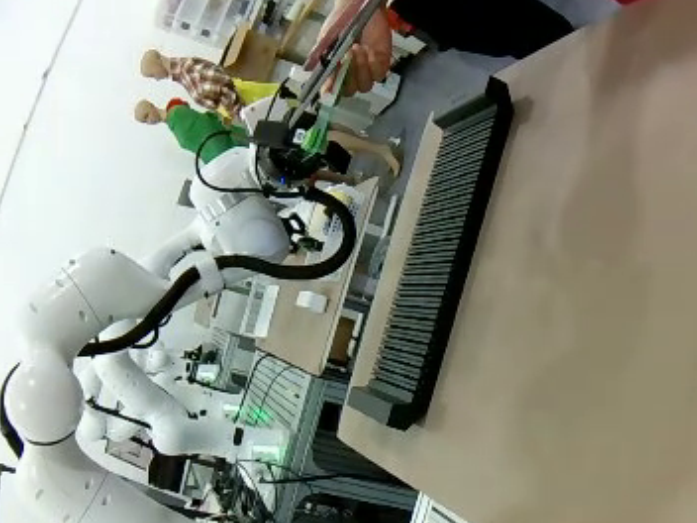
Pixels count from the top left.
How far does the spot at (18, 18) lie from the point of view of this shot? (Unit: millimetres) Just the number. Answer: 4849
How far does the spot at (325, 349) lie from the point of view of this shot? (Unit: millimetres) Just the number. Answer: 2027
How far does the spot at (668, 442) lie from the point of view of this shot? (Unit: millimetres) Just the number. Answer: 477
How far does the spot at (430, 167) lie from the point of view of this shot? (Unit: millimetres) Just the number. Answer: 1150
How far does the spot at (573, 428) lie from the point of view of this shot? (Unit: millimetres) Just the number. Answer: 593
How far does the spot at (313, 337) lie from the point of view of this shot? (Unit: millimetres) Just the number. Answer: 2147
